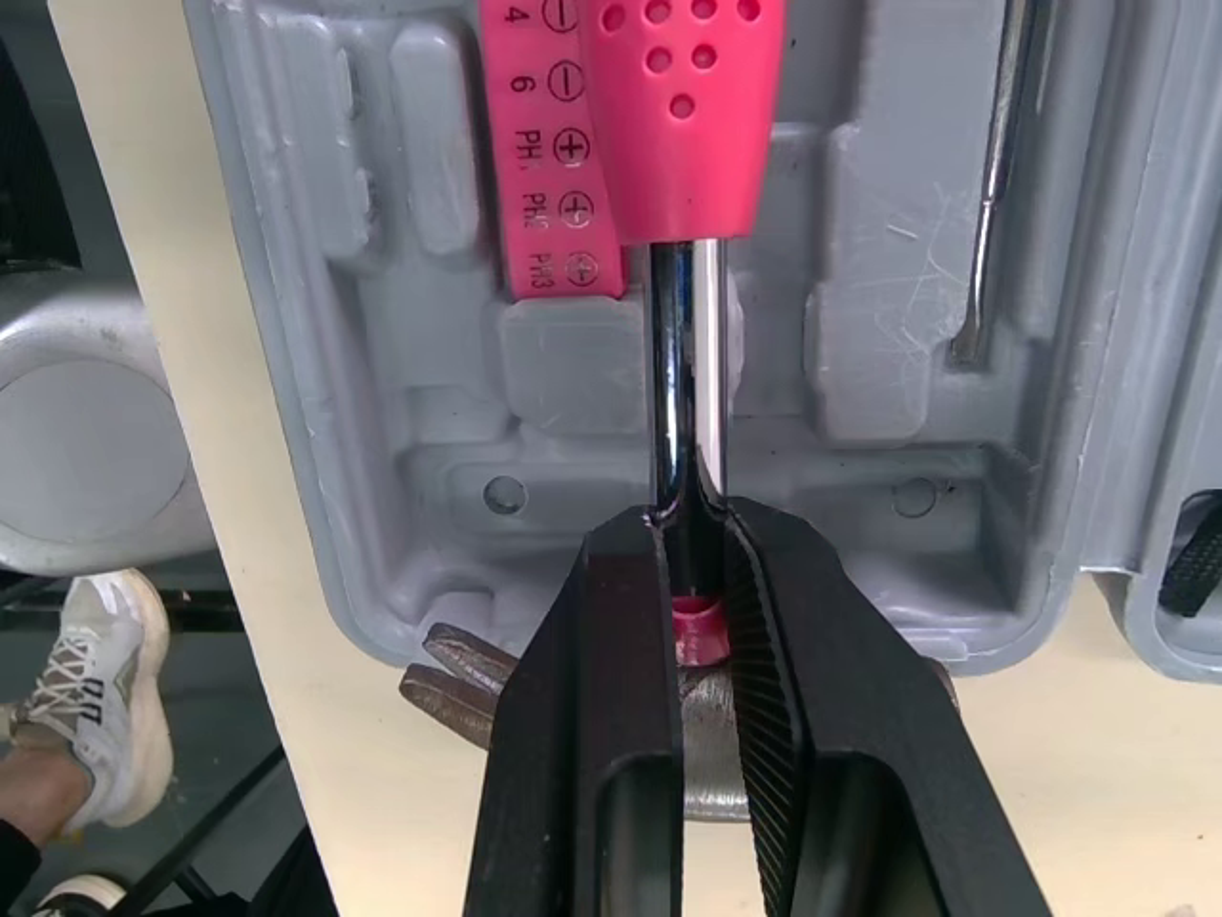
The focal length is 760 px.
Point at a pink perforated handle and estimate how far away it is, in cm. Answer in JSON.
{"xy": [680, 71], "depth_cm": 7.3}
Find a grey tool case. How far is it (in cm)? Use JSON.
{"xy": [961, 153], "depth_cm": 9.6}
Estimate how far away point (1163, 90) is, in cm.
8.8
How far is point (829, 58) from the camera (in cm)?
9.3
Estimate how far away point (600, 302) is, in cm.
10.5
